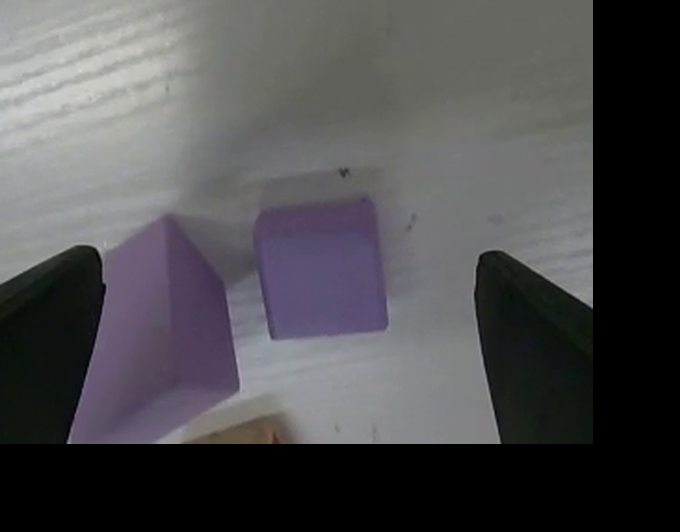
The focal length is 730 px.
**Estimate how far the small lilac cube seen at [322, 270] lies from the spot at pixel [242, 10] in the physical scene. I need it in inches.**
roughly 2.5 inches

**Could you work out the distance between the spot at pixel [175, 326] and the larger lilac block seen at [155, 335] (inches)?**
roughly 0.2 inches

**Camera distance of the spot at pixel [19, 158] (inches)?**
roughly 7.3 inches

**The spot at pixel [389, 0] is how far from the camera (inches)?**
roughly 6.4 inches

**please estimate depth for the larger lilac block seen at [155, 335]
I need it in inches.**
roughly 6.4 inches

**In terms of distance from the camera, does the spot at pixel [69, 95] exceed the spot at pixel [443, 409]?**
no

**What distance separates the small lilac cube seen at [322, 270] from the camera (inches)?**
roughly 6.9 inches

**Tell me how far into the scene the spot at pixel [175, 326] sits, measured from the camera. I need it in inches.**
roughly 6.4 inches

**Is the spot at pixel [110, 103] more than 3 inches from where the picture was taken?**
yes

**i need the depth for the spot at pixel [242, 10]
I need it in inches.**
roughly 6.6 inches

